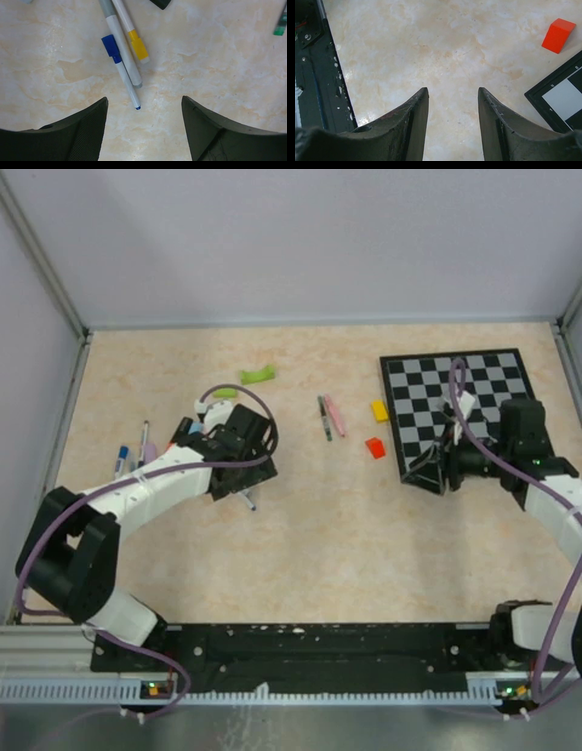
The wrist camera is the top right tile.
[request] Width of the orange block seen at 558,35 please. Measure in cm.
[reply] 2.6 centimetres.
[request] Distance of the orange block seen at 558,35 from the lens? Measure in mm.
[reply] 252 millimetres.
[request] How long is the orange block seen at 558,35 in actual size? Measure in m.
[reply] 0.046 metres.
